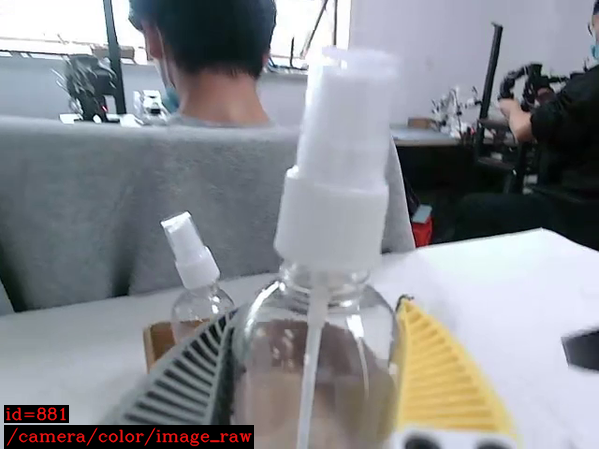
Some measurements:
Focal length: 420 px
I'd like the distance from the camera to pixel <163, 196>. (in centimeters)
45.1
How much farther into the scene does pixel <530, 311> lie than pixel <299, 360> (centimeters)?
39.9
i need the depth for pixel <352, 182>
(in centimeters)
8.7
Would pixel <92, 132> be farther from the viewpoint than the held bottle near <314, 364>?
Yep
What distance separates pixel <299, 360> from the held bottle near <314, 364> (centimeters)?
0.4
